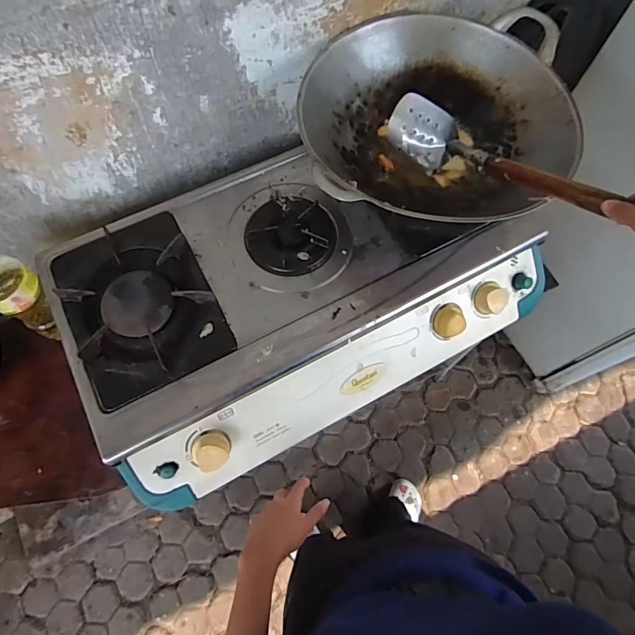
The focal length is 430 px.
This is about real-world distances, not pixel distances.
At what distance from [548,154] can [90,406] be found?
2.310 ft

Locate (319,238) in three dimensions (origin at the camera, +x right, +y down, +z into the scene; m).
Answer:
(0.003, -0.118, 0.641)

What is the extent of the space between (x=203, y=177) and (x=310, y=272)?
28.7cm

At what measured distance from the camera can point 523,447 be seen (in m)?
1.401

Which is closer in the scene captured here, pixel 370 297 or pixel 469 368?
pixel 370 297

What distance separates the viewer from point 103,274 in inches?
25.03

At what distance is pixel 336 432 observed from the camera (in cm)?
141.1

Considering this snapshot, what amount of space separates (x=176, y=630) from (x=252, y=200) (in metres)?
1.214

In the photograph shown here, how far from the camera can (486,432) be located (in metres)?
1.419

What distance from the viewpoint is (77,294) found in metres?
0.588

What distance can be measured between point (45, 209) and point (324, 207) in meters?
0.440

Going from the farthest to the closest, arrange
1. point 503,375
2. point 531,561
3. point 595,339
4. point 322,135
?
point 503,375
point 531,561
point 595,339
point 322,135

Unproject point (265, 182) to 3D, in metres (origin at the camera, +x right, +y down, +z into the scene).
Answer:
(-0.086, -0.224, 0.709)

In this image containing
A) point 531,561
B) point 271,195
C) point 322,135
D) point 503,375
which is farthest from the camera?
point 503,375

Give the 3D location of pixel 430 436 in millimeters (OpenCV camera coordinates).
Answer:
(371, 389, 1396)

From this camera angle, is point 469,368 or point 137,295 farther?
point 469,368

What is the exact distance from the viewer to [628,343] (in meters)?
1.076

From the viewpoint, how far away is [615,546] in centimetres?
128.3

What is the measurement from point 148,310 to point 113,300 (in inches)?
2.09

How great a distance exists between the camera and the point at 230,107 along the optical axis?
65.9 centimetres

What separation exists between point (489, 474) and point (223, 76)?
4.347 feet

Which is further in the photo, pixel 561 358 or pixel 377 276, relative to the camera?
pixel 561 358

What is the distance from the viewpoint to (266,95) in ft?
2.202
